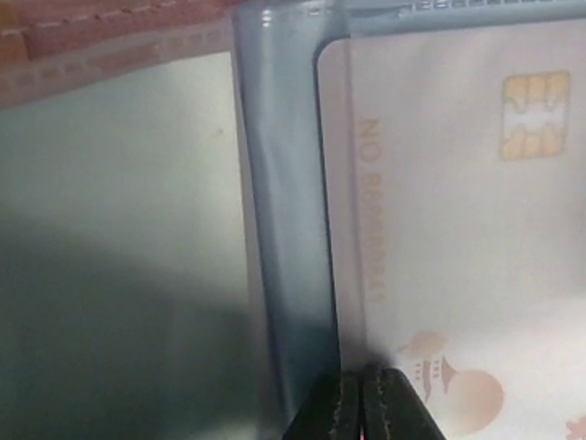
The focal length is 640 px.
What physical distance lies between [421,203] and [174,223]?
31mm

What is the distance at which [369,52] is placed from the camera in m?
0.072

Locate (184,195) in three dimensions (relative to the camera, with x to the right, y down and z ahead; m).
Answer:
(-0.013, -0.003, 0.078)

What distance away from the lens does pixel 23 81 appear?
0.068 meters

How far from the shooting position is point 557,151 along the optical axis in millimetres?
80

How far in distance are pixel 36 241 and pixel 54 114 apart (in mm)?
15

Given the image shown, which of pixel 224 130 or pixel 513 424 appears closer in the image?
pixel 224 130

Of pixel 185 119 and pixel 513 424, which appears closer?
pixel 185 119

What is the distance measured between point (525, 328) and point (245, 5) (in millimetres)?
60

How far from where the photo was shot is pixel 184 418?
0.092 m

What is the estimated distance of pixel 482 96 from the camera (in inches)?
2.99

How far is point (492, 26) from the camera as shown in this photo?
73mm

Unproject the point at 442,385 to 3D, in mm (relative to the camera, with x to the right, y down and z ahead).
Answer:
(22, 25, 94)

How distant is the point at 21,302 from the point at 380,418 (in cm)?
4.4

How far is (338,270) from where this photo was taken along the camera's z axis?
0.274 ft

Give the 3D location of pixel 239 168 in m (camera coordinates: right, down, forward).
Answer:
(-0.006, -0.006, 0.078)

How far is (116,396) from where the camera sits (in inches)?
3.45

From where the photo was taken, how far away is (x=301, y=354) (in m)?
0.090

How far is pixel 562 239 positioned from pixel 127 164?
0.058m

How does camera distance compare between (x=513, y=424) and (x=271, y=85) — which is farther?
(x=513, y=424)

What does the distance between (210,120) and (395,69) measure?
22 millimetres
